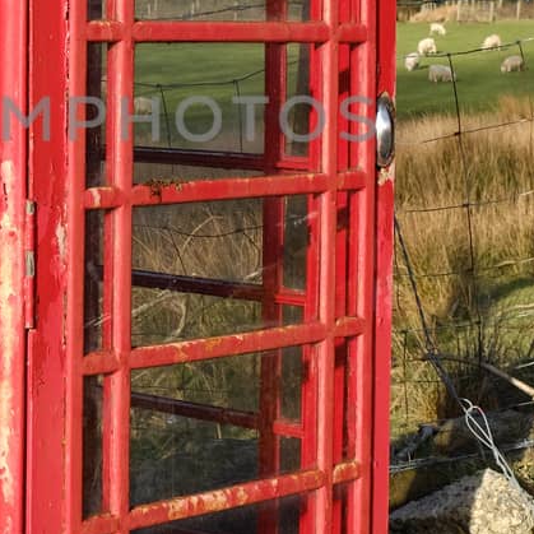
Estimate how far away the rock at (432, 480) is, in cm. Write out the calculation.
Endpoints: (389, 504), (483, 459)
Actual size ~ 33.4 cm
Apparent size = sqrt((483 - 389)**2 + (504 - 459)**2) = 104 px
Focal length ~ 1750 px
Depth = focal length * actual size / apparent size = 1750 * 33.4 / 104 = 562.0 cm
